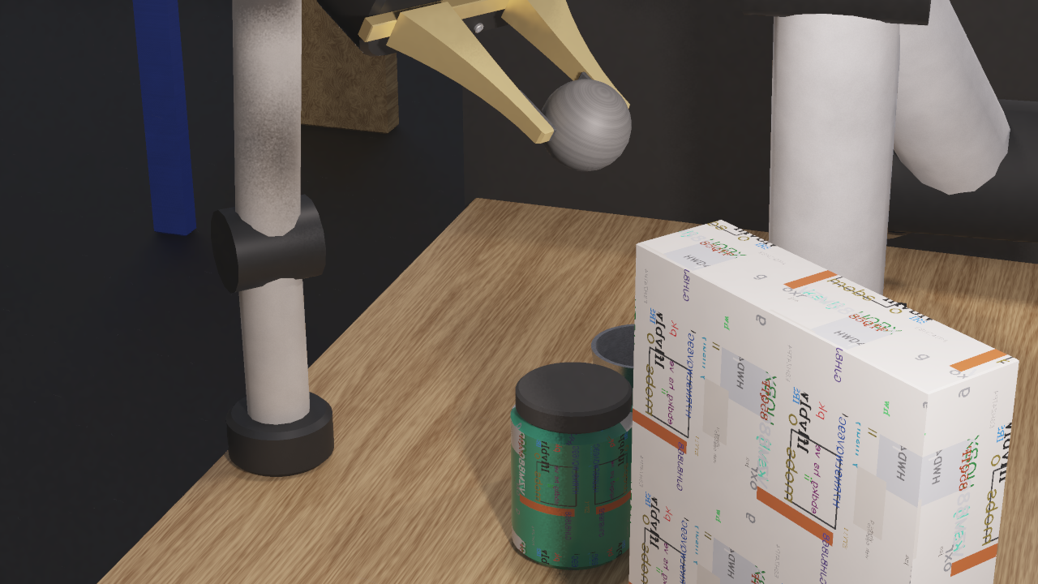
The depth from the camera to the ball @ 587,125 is 2.6 feet.
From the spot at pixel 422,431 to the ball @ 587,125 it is 2.0 feet.
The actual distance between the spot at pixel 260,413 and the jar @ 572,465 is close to 0.8 feet.
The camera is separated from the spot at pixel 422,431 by 4.4 feet.
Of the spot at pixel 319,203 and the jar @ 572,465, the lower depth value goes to the jar @ 572,465.
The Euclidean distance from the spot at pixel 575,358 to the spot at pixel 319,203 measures 6.7 feet.
